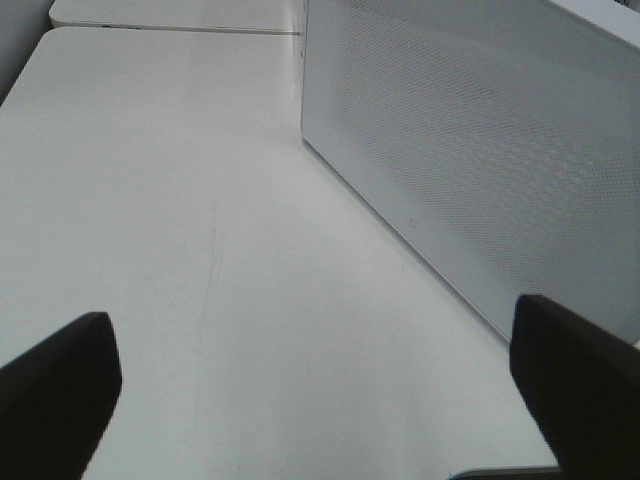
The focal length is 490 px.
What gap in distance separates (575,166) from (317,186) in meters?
0.26

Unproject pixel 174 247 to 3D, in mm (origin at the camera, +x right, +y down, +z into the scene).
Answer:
(-126, 26, 433)

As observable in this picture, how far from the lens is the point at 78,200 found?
46.6 cm

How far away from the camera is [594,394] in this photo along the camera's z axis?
0.09m

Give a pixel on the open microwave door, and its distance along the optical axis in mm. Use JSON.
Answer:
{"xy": [470, 150], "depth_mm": 336}

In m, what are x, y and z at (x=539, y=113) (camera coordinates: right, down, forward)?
(0.125, -0.059, 0.281)

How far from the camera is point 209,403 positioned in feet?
1.13

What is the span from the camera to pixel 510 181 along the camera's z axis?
1.042ft

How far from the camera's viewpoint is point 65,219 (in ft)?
1.48

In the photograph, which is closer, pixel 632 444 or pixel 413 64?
pixel 632 444

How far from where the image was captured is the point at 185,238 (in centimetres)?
44.0

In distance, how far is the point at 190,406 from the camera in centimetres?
34.2

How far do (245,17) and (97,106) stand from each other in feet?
0.87

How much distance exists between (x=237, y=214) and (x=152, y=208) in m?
0.08

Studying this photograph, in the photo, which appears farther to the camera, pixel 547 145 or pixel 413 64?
pixel 413 64

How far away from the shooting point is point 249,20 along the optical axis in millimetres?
708

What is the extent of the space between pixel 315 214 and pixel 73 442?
1.217 ft

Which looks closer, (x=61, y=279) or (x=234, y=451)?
(x=234, y=451)
